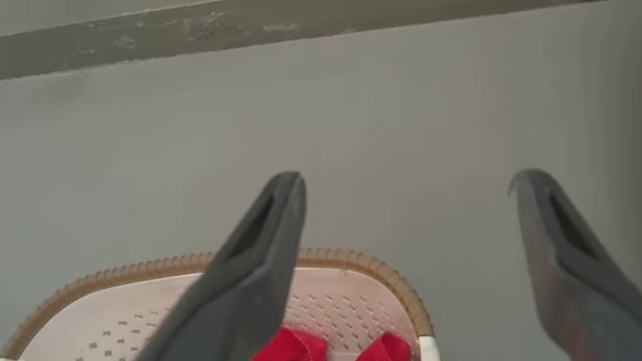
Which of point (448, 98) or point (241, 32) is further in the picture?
point (241, 32)

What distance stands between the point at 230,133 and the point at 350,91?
0.480 feet

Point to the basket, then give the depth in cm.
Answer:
(128, 311), 39.8 cm

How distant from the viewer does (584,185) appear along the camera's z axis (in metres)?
0.43

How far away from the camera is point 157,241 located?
572 mm

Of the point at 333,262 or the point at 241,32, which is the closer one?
the point at 333,262

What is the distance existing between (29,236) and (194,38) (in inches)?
11.87

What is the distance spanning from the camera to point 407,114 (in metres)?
0.55

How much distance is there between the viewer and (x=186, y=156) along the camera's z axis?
627 mm

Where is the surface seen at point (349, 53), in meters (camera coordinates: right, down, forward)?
(0.034, -0.150, 0.627)

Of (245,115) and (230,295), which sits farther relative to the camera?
(245,115)

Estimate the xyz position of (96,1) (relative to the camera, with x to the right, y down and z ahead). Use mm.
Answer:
(-305, -245, 749)

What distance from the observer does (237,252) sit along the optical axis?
9.1 cm

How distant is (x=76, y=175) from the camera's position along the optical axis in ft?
2.21

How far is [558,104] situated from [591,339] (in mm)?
466

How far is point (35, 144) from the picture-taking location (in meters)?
0.74

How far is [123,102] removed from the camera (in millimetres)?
722

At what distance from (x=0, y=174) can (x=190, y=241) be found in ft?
1.10
